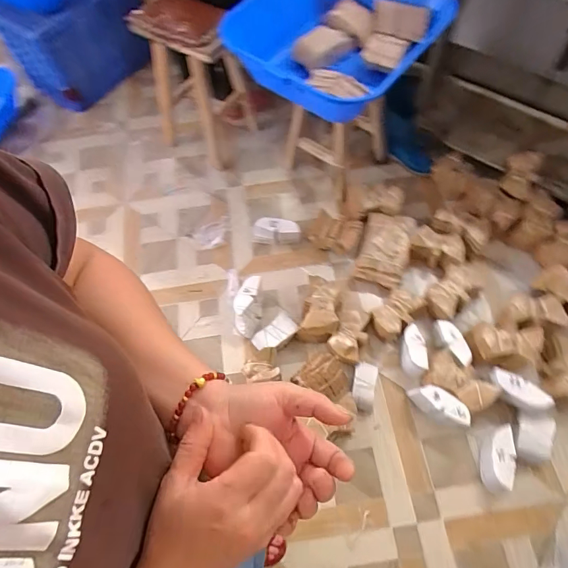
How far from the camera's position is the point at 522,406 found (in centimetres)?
120.2

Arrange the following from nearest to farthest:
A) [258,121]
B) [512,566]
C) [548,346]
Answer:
[512,566]
[548,346]
[258,121]

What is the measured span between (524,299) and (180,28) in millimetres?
1380

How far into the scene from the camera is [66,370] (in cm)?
22.8

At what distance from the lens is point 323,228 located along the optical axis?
1514 mm

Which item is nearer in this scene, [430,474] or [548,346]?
[430,474]

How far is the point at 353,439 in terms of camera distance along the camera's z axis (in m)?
1.28

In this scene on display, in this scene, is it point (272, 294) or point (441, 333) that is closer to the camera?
point (441, 333)

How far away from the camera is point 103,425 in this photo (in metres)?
0.24

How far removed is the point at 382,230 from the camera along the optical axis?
1.52 m

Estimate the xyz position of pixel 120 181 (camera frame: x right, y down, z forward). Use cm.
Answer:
(-75.1, -47.2, 190.2)

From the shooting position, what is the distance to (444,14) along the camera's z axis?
1289 millimetres

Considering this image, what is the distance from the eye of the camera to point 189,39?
4.256 feet

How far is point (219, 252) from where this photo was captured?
161.8 cm

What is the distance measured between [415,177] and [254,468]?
165.8cm

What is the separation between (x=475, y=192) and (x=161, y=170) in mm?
1330

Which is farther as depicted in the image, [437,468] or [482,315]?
[482,315]

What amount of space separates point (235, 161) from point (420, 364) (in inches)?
43.97

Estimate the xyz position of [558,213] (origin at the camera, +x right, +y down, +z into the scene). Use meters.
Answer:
(0.979, -0.250, 1.473)

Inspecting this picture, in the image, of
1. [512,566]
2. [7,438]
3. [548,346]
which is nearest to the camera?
[7,438]

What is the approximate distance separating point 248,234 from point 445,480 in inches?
42.11

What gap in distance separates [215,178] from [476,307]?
1156mm

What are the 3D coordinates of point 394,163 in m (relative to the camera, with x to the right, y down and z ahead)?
(0.471, -0.513, 1.761)
